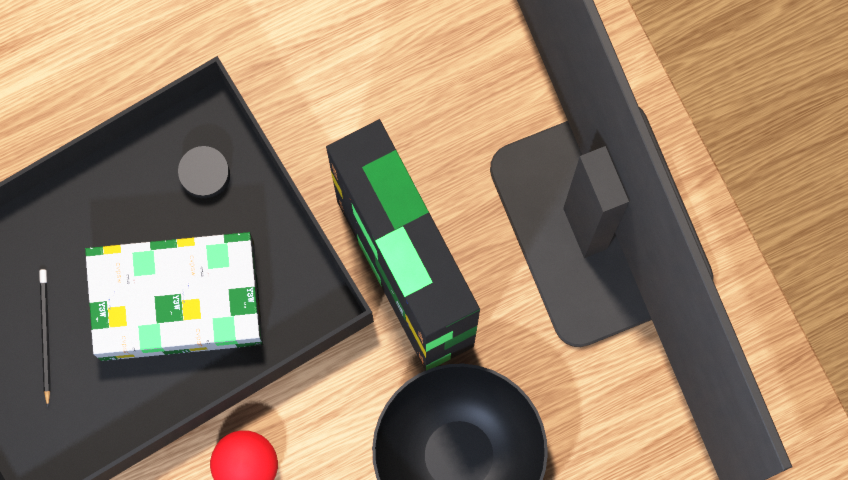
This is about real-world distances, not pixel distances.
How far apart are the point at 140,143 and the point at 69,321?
0.20m

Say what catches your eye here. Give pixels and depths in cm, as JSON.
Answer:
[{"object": "monitor", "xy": [626, 238], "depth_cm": 229.9}]

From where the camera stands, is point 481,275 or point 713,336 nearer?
point 713,336

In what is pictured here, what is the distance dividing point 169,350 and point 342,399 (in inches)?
7.07

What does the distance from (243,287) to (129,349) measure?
127mm

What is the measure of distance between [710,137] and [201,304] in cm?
119.9

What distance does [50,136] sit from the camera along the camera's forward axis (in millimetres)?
2479

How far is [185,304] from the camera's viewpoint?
7.832ft

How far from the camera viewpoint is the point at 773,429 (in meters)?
1.95

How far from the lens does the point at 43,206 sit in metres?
2.46

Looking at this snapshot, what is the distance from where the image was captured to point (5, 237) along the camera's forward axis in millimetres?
2459

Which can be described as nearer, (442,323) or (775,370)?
(442,323)

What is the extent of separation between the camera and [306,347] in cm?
236.8

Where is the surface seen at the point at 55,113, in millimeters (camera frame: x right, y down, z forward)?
(-376, -129, 2483)

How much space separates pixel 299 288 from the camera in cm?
245.0

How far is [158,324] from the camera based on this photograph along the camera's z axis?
238.4 centimetres

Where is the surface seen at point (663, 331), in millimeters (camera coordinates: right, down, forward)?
(226, 87, 2299)

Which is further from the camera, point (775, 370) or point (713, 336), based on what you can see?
point (775, 370)
